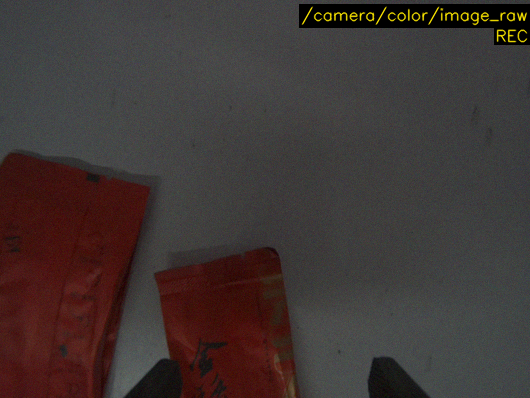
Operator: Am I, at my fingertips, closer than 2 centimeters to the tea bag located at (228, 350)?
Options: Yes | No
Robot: No
